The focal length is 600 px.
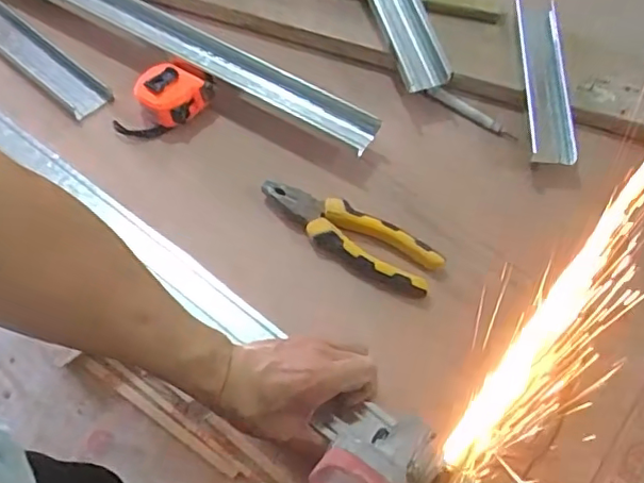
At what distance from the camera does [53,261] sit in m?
0.362

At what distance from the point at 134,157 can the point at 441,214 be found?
0.331 m

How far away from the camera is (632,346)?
51.20 inches

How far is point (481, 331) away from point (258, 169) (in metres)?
0.287

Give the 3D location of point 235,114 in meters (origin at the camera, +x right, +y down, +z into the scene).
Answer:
(-0.095, -0.140, 0.675)

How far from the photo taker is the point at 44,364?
4.162ft

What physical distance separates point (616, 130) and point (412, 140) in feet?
0.778

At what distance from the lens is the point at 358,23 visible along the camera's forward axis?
0.714 metres

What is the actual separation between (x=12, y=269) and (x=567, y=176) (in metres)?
0.542

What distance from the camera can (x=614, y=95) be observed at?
0.685 metres

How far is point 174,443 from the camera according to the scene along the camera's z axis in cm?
122.8

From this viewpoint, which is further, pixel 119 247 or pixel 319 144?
pixel 319 144

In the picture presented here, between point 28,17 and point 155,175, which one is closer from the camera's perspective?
point 155,175

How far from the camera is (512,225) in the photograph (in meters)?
0.623

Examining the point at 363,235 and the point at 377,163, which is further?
the point at 377,163

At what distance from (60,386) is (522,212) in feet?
3.366

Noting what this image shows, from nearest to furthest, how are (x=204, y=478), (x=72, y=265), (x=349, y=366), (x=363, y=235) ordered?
1. (x=72, y=265)
2. (x=349, y=366)
3. (x=363, y=235)
4. (x=204, y=478)

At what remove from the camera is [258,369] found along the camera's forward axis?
1.534ft

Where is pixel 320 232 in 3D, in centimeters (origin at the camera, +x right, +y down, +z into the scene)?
(-0.1, -0.9, 59.7)

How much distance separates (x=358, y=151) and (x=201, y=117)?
184mm

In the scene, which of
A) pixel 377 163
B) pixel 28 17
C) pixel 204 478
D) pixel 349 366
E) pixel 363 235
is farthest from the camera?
pixel 204 478

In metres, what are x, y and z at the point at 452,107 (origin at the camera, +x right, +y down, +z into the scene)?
(0.153, -0.156, 0.696)

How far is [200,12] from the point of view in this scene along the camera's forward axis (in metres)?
0.747
